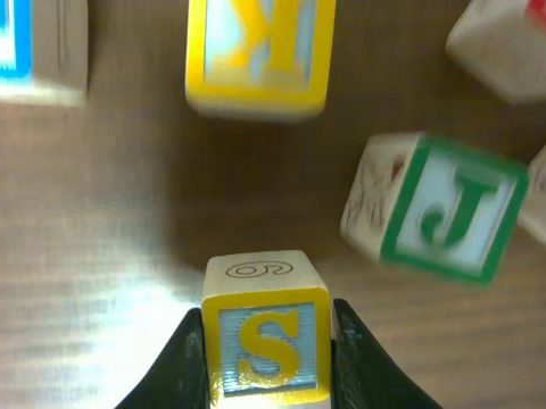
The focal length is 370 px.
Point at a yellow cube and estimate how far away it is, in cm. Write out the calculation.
Position in the image: (259, 40)
Edge pixels: (187, 53), (329, 60)
Apparent size = √((329 − 187)² + (60 − 53)²) = 142 px
Real size ≈ 2.9 cm
Depth = focal length × real size / apparent size = 370 × 2.9 / 142 = 7.6 cm
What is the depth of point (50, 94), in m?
0.098
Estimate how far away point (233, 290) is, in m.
0.083
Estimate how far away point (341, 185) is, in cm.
11.3
